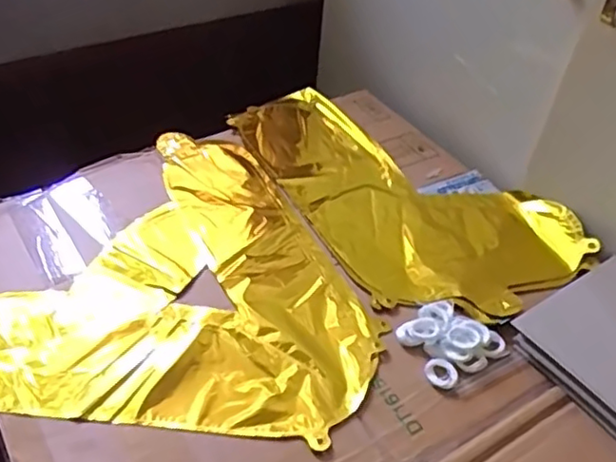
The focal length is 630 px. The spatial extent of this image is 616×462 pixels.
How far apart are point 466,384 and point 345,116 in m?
0.423

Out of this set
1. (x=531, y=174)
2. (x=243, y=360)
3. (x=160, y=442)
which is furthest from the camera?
(x=531, y=174)

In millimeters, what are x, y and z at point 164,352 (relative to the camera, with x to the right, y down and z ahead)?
(-123, 105, 537)

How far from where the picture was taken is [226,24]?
104.4 cm

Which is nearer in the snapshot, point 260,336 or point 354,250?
point 260,336

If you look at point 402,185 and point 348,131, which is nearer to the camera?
point 402,185

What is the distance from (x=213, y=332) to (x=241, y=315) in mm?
35

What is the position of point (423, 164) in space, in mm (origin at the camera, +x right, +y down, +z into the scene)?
(139, -80, 770)

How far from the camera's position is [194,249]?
0.624m

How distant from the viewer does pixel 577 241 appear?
667mm

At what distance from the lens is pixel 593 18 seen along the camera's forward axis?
58.9 cm

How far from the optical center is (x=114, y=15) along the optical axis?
997mm

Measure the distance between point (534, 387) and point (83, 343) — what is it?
394 mm

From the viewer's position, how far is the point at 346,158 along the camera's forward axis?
2.511ft

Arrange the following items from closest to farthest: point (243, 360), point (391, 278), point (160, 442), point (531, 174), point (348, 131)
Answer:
1. point (160, 442)
2. point (243, 360)
3. point (391, 278)
4. point (531, 174)
5. point (348, 131)

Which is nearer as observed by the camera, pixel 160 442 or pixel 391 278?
pixel 160 442

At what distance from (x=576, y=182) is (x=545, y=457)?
0.963ft

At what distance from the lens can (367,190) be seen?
28.06 inches

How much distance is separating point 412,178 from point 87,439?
0.457 m

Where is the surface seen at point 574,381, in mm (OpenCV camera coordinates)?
(230, 130, 558)

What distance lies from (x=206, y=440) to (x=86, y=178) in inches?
14.28

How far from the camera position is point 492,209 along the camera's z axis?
2.360 ft

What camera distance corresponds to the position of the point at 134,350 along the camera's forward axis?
0.535 metres
